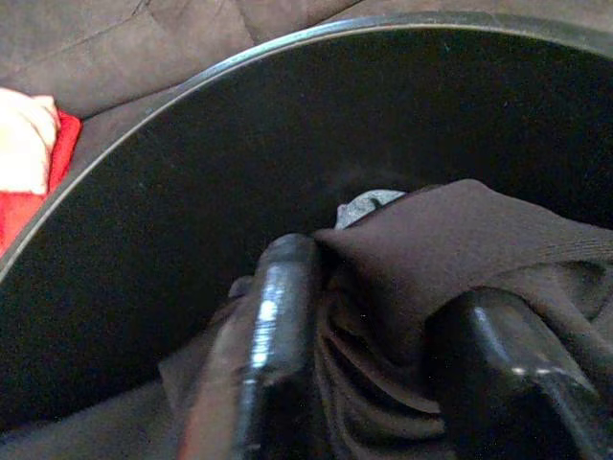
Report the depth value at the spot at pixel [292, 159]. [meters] 0.239
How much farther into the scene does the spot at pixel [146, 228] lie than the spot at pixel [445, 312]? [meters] 0.154
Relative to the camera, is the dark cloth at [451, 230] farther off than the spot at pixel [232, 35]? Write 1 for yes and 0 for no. 0
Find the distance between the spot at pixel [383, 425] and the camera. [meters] 0.094
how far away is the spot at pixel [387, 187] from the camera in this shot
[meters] 0.249
